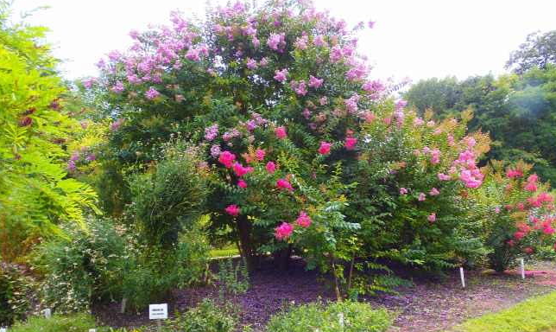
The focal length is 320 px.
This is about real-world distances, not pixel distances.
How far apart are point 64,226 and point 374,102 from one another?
5315mm

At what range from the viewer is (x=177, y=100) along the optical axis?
5.71 m

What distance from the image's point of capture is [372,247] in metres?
5.42

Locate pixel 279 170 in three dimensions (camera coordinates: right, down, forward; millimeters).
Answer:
(22, 64, 4503)

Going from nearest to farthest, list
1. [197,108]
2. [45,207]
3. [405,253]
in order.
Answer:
1. [45,207]
2. [405,253]
3. [197,108]

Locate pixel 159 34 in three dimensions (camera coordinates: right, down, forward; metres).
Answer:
(-2.53, -2.82, 6.86)

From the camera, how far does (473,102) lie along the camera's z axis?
21452 mm

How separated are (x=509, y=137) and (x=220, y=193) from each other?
22525 millimetres

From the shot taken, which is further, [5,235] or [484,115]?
[484,115]

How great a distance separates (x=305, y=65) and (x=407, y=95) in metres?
21.4

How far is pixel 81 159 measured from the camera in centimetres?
638

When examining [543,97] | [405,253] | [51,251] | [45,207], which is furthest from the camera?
[543,97]

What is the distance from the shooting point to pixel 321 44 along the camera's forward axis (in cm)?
591

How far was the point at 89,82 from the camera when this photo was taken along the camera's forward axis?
253 inches

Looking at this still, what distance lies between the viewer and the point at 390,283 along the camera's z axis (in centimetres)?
497

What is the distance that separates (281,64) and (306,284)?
14.3ft

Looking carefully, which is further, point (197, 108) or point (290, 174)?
point (197, 108)

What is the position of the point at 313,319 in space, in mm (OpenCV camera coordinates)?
(400, 1693, 3565)

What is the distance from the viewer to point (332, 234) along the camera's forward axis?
410 cm

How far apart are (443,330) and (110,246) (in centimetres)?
433

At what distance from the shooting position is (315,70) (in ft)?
19.5

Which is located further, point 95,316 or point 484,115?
point 484,115

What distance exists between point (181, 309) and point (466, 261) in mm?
5988
